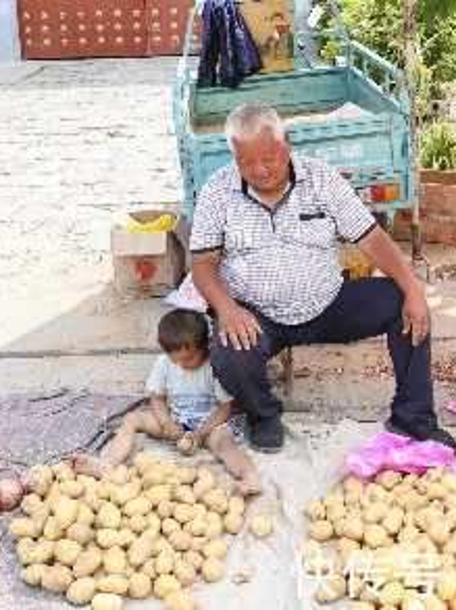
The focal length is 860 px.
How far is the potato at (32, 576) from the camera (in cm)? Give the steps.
Opposite edges: (19, 573), (46, 573)
Actual span ≈ 9.7 cm
Span in pixels = 46 − 19 = 27 px
Depth = focal length × actual span / span in pixels = 860 × 9.7 / 27 = 309.0 cm
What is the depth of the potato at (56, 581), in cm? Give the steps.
Opposite edges: (41, 580), (73, 580)
Actual span ≈ 11.3 cm
Span in pixels = 73 − 41 = 32 px
Depth = focal length × actual span / span in pixels = 860 × 11.3 / 32 = 303.7 cm
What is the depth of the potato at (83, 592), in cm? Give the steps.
Opposite edges: (66, 591), (96, 591)
Actual span ≈ 10.6 cm
Span in pixels = 96 − 66 = 30 px
Depth = focal length × actual span / span in pixels = 860 × 10.6 / 30 = 303.9 cm
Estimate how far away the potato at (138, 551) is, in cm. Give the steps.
Opposite edges: (152, 540), (129, 564)
Actual span ≈ 11.7 cm
Span in pixels = √((152 − 129)² + (564 − 540)²) = 33 px
Depth = focal length × actual span / span in pixels = 860 × 11.7 / 33 = 304.9 cm
